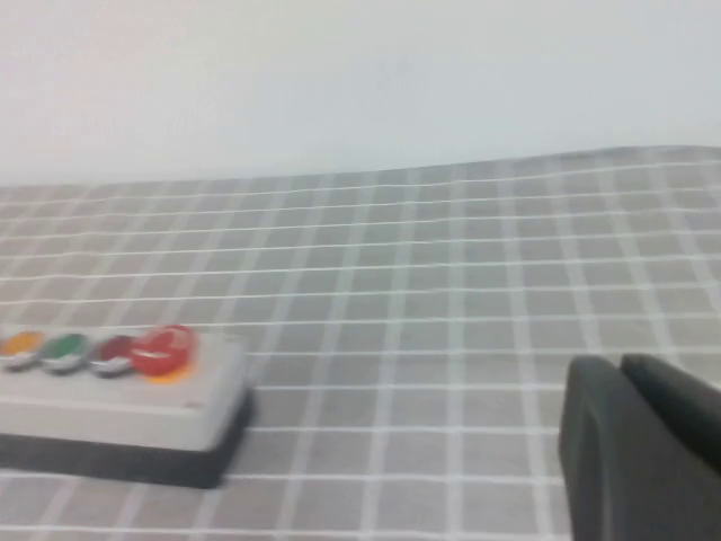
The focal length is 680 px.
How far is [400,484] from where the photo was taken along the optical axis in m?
0.37

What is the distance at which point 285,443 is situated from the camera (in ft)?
1.34

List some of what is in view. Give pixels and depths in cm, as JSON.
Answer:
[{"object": "box", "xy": [124, 411], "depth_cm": 37.2}]

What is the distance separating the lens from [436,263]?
1.773 ft

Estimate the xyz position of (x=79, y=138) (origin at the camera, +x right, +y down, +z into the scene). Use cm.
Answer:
(-28.0, -14.4, 70.6)

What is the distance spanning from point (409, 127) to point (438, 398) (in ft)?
1.03

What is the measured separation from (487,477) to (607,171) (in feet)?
1.18

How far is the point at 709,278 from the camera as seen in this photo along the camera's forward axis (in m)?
0.48

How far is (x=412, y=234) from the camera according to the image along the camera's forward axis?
0.58 metres

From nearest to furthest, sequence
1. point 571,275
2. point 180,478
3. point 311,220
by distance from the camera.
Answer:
point 180,478, point 571,275, point 311,220

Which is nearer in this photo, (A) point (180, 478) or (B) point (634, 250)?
(A) point (180, 478)

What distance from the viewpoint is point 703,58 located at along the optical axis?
579mm

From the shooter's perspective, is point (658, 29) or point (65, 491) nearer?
point (65, 491)

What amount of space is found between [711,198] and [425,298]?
258 millimetres

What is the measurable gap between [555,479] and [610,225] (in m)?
0.26

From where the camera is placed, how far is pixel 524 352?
0.45 m

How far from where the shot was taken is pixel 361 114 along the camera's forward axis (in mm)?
648

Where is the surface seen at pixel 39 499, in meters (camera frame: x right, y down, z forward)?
(-0.180, 0.128, 0.397)
